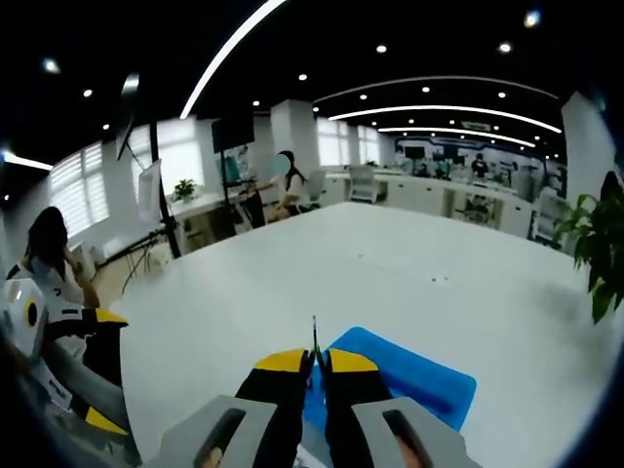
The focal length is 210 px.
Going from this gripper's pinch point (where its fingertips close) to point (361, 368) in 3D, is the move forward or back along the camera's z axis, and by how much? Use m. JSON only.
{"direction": "back", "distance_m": 0.048}

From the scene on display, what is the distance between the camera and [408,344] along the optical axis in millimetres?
252

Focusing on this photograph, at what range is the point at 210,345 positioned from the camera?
0.271 m

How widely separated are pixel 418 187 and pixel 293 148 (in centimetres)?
261.8

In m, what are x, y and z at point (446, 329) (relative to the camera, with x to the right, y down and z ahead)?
(0.208, 0.125, 0.261)

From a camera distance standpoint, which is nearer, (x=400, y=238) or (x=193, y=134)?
(x=400, y=238)

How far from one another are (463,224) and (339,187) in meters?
2.583

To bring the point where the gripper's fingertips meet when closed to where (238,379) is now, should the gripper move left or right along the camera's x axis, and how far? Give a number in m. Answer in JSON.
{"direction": "left", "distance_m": 0.103}

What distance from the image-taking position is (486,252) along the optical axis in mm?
468

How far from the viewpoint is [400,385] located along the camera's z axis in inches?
7.44

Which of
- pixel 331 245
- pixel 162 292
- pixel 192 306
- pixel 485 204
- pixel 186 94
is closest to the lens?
pixel 192 306

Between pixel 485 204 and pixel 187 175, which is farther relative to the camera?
pixel 187 175

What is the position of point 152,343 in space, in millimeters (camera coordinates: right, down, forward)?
(-290, 168, 256)

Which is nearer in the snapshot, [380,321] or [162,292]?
[380,321]

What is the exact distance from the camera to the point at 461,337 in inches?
9.29

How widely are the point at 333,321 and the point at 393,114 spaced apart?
20.362 feet

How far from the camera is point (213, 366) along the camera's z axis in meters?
0.235

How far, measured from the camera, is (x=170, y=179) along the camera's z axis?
3243 mm

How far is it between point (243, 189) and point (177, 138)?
264.9cm

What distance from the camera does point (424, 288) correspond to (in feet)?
1.202

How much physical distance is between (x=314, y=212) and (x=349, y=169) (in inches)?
87.26

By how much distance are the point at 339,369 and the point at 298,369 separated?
17 millimetres

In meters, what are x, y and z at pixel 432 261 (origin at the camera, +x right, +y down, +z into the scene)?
(0.296, 0.030, 0.458)

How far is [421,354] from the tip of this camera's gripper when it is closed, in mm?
196

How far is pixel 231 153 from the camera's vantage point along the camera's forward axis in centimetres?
157.0

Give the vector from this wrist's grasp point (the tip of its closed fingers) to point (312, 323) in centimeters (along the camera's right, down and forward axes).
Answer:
(-0.7, 5.6, 19.1)

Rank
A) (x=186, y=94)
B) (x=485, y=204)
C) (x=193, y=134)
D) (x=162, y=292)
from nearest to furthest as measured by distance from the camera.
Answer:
(x=162, y=292) → (x=186, y=94) → (x=485, y=204) → (x=193, y=134)
